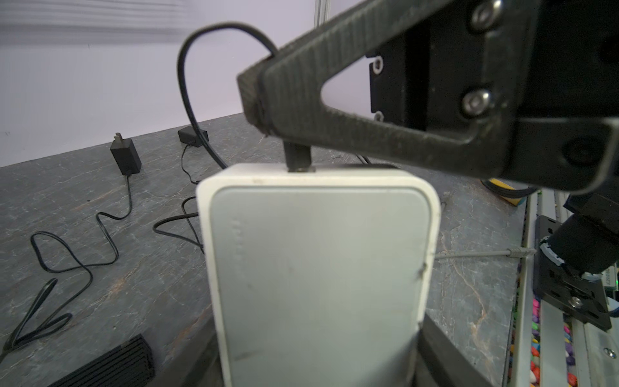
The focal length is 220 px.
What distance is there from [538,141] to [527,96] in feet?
0.045

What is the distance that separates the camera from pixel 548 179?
0.217 ft

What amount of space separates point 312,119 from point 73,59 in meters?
0.600

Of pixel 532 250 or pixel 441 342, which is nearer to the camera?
pixel 441 342

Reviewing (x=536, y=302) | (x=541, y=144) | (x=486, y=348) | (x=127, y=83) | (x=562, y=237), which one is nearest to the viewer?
(x=541, y=144)

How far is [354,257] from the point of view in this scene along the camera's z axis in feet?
0.201

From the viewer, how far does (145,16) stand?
1.486 feet

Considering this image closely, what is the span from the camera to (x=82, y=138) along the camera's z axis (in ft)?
1.464

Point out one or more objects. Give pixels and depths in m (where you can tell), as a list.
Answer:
- black plug (297,155): 0.062 m
- switch (318,268)

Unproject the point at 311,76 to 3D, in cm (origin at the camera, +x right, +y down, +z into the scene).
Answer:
(0.0, -2.6, 5.3)

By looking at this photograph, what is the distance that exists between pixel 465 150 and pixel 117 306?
32.0cm

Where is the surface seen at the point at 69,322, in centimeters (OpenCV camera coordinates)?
(-23.5, 11.9, 21.0)

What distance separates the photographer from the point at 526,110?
0.068 meters

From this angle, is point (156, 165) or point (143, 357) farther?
point (156, 165)

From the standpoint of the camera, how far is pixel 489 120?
0.066m

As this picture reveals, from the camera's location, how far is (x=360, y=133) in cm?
6.1

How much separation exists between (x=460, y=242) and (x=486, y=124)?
1.109 feet

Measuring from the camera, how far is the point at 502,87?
0.063 m
